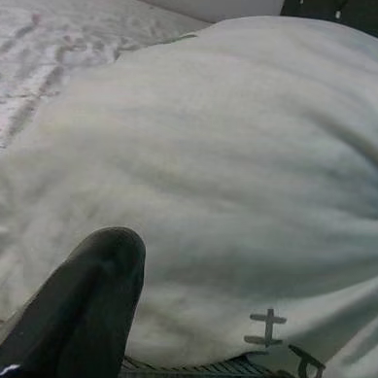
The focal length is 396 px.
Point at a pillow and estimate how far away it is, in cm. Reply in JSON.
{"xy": [251, 184], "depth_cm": 18.5}
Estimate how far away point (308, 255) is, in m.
0.187
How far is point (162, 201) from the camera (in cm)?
18.8
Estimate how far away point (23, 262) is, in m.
0.229
